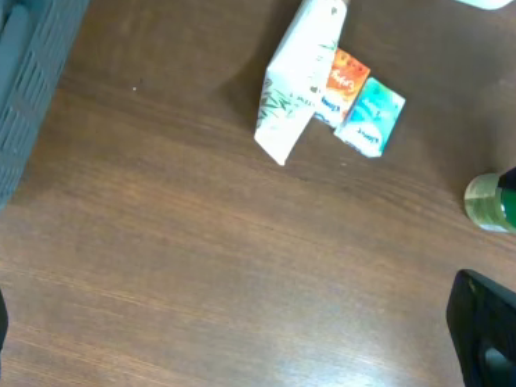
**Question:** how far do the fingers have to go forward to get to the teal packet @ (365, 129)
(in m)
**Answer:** 0.372 metres ahead.

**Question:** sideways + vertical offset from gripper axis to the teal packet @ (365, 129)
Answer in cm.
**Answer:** Move the gripper 14.5 centimetres to the right and 13.2 centimetres down.

